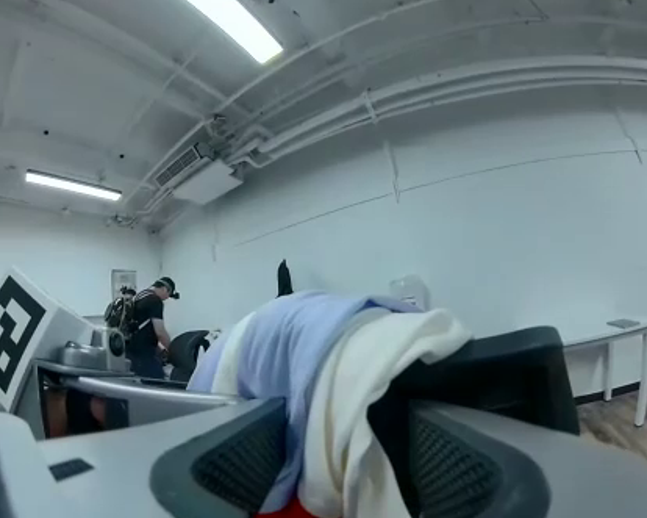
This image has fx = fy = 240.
pixel x=283, y=180 vs pixel x=172, y=260 nearer camera	pixel x=283, y=180
Euclidean pixel x=547, y=232–pixel x=172, y=260 (meters)	4.81
farther item, pixel x=543, y=166 vs pixel x=374, y=140	pixel x=374, y=140
farther of pixel x=246, y=129 and pixel x=547, y=232	pixel x=246, y=129
pixel x=147, y=262 depth (from camera) (meters)	3.69
